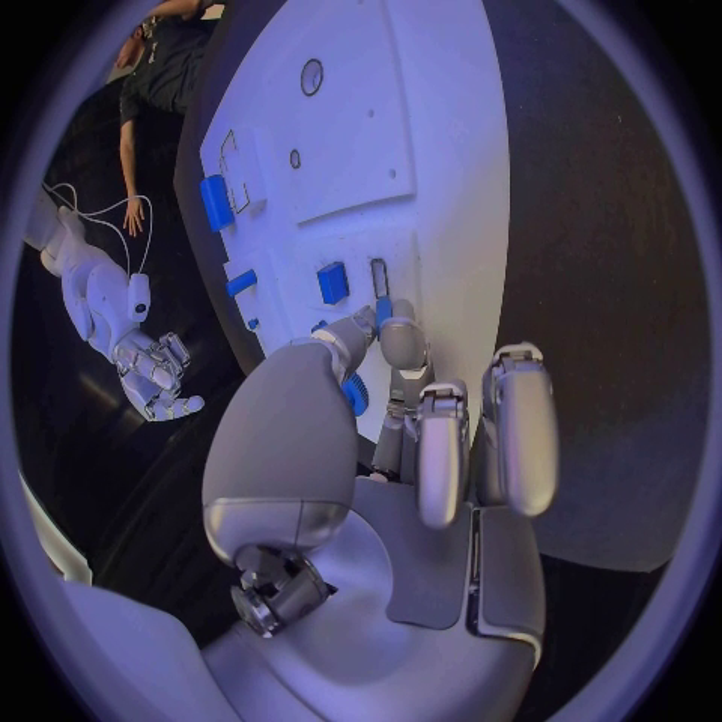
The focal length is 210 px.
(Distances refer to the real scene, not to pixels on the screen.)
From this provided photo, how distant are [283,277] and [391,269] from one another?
0.145 metres

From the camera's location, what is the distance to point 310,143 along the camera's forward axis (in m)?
0.115

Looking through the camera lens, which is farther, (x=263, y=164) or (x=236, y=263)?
(x=236, y=263)

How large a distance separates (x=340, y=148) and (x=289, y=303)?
16.6 centimetres

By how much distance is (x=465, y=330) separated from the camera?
13.5 centimetres

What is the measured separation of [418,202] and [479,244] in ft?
0.133

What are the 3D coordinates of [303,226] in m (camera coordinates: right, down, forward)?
(-0.055, -0.098, 0.167)

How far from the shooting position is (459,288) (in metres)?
0.122

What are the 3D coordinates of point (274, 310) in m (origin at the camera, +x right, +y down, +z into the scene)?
(-0.126, -0.056, 0.269)

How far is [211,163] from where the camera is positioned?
0.627ft

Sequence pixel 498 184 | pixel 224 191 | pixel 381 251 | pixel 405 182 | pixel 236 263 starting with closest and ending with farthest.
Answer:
pixel 498 184 → pixel 405 182 → pixel 381 251 → pixel 224 191 → pixel 236 263

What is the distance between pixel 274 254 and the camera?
213mm

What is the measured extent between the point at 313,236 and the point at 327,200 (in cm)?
3.7

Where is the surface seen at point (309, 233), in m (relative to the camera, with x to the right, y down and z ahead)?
(-0.049, -0.091, 0.167)

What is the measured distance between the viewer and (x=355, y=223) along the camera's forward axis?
0.136 m

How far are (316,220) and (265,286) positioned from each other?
5.44 inches

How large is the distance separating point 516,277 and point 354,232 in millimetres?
112

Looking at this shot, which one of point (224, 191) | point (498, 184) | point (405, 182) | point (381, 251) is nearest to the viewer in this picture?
point (498, 184)

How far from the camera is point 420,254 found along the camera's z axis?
0.124 m

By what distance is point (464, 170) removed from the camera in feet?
0.274

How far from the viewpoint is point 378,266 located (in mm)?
141

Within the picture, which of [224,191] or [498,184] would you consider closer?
[498,184]

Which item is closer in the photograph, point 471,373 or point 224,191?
point 471,373
